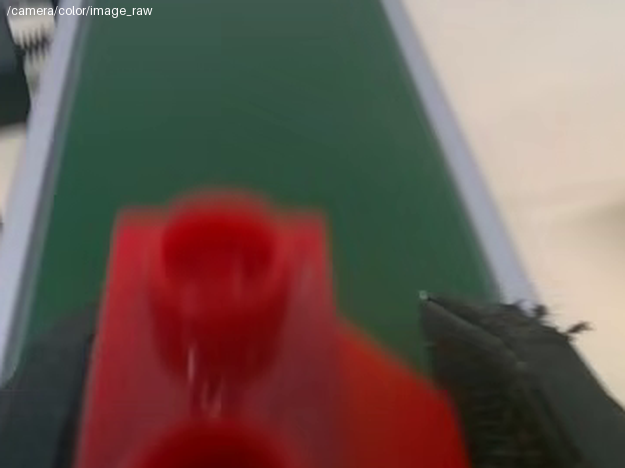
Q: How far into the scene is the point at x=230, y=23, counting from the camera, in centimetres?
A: roughly 19.3 centimeters
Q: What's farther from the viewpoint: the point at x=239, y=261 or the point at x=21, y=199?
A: the point at x=21, y=199
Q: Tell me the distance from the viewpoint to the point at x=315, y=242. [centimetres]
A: roughly 8.3 centimeters
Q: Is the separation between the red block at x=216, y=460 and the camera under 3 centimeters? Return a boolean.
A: false
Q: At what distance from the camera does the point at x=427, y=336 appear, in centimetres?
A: roughly 9.8 centimeters
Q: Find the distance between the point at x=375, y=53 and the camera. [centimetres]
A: roughly 18.6 centimeters
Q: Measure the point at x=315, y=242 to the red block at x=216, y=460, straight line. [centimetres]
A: roughly 3.1 centimeters
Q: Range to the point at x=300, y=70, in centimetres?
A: roughly 17.8 centimeters
